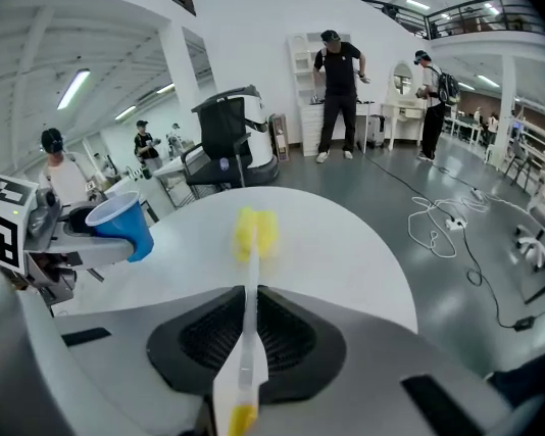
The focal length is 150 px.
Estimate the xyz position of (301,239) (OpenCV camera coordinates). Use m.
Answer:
(0.044, 0.032, 0.231)

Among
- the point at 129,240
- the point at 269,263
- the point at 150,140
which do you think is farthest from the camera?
the point at 150,140

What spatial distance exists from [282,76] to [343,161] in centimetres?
166.3

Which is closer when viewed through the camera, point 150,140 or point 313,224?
point 313,224

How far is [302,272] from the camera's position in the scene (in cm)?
19.1

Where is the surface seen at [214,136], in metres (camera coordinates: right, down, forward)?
(-0.532, -0.775, 1.273)

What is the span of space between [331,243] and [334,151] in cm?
251.7

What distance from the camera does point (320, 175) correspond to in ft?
5.946

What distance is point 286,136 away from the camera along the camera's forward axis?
2.156m

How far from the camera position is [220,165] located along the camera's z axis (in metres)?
1.184

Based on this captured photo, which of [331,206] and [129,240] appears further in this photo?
[331,206]

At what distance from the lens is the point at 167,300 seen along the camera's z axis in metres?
0.173

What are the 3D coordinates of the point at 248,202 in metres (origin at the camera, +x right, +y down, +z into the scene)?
(-0.051, -0.033, 0.325)

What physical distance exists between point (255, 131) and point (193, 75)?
1.335 metres

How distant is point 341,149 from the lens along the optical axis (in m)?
2.336

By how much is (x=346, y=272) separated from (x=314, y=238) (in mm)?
67

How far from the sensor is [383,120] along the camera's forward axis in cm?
198.1

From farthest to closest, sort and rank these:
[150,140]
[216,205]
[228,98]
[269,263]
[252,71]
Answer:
[150,140] → [252,71] → [228,98] → [216,205] → [269,263]

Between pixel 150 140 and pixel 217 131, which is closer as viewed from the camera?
pixel 217 131

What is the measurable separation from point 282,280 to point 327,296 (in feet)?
0.185

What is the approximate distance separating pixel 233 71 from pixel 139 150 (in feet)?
7.447

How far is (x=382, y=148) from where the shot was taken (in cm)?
222.3

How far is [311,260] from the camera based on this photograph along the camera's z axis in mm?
202
